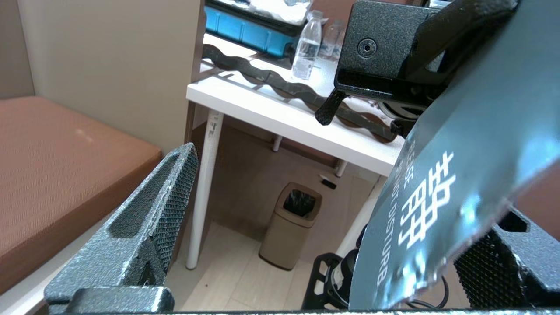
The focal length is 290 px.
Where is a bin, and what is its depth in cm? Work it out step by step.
Pixel: (298, 204)
Edge pixels: (274, 264), (305, 186)
Apparent size = √((305 − 274)² + (264 − 186)²) = 84 px
Actual size ≈ 34.1 cm
Depth = focal length × actual size ÷ apparent size = 290 × 34.1 ÷ 84 = 117.7 cm
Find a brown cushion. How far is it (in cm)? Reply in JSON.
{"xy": [75, 164], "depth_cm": 63.1}
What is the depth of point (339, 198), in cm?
168.9
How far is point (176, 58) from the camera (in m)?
0.664
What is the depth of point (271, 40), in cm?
99.3
